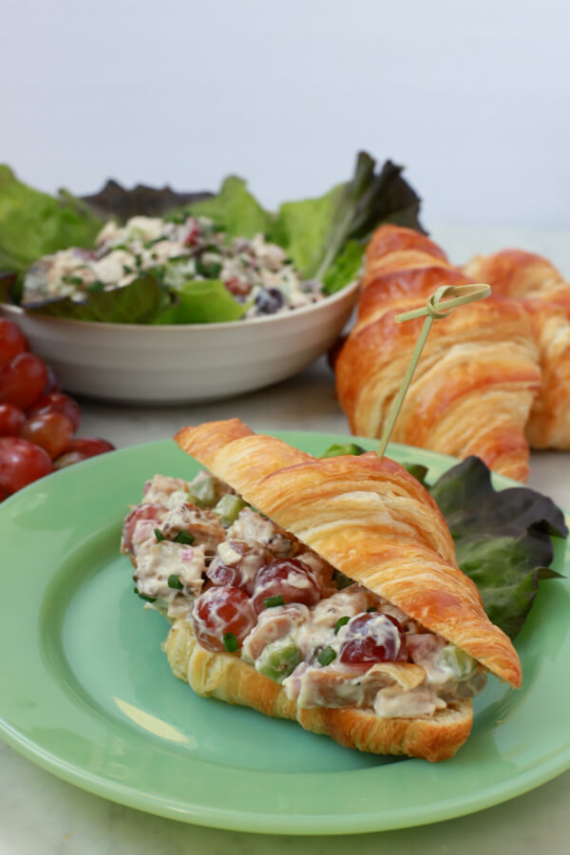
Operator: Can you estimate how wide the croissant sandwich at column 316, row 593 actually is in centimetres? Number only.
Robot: 10.1
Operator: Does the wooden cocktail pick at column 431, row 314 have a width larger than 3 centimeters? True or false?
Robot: false
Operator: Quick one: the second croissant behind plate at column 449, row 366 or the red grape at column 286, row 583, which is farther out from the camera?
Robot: second croissant behind plate
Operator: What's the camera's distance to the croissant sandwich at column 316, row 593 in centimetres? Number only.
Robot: 47.3
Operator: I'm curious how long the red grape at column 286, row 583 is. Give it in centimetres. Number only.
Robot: 2.2
